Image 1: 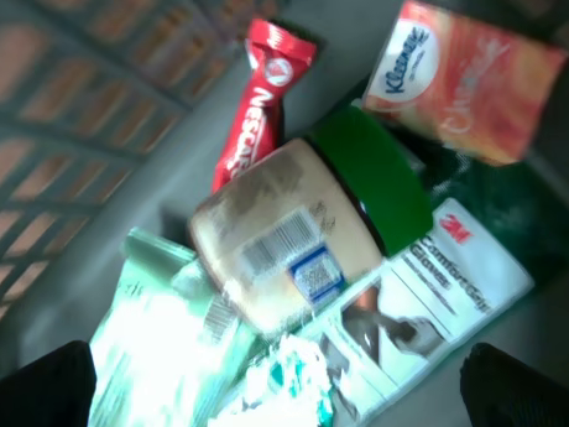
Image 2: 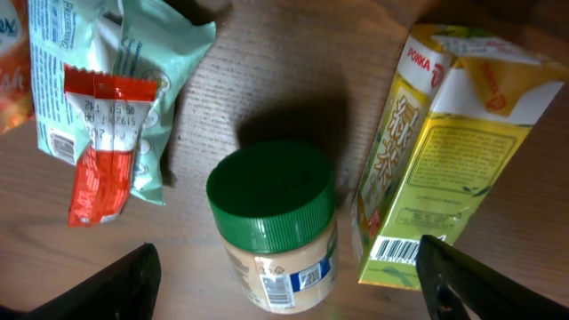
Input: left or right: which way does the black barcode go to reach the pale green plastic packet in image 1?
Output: left
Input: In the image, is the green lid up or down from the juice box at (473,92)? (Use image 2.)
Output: down
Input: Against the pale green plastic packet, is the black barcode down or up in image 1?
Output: up
